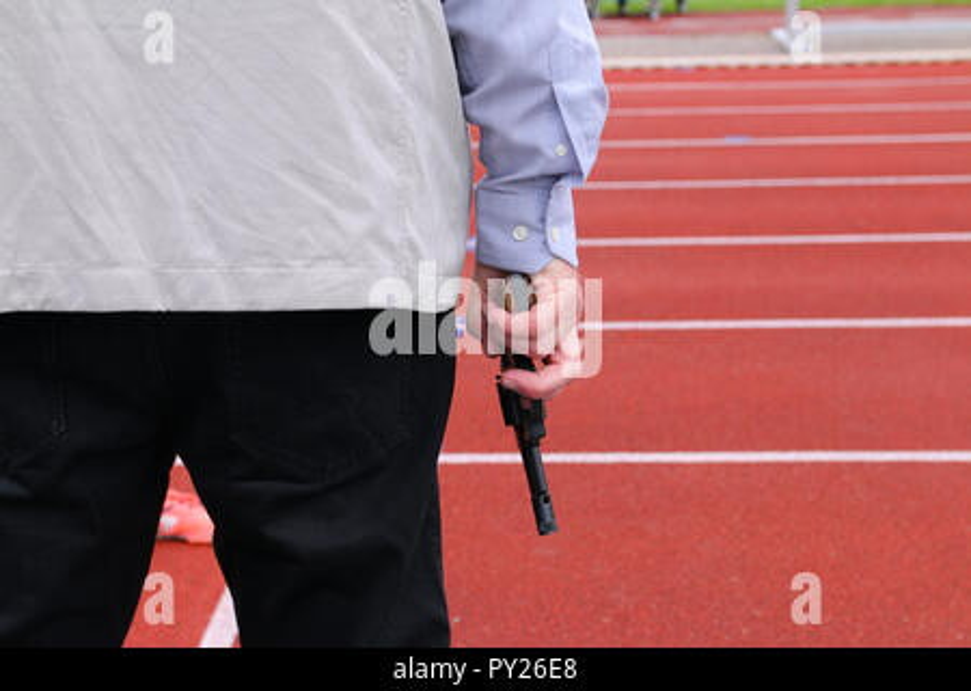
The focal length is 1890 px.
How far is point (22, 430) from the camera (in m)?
1.599
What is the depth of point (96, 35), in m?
1.527
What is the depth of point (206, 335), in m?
1.590
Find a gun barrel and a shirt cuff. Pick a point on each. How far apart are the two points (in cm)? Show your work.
Gun barrel: at (538, 491), depth ≈ 184.1 cm
Shirt cuff: at (525, 227), depth ≈ 170.3 cm
Offset across the image ≈ 24.8 cm
Depth offset = 184.1 - 170.3 = 13.8 cm
Distance = √(offset across the image² + depth offset²) = √(24.8² + 13.8²) = 28.4 cm
